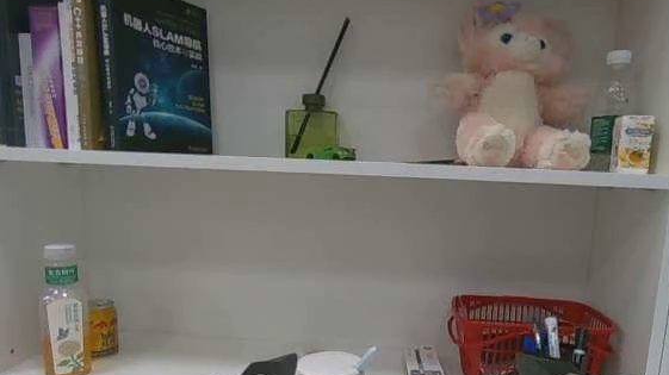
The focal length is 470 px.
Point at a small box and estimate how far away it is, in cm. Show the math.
Pixel: (425, 374)
Edges: (407, 371), (441, 368)
Span in pixels = √((441 − 407)² + (371 − 368)²) = 34 px
True span ≈ 5.7 cm
Distance = focal length × true span ÷ span in pixels = 470 × 5.7 ÷ 34 = 78.8 cm
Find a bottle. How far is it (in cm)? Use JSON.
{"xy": [64, 299], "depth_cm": 69.2}
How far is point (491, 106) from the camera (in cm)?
70.6
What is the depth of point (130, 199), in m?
0.884
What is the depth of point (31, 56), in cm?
68.7
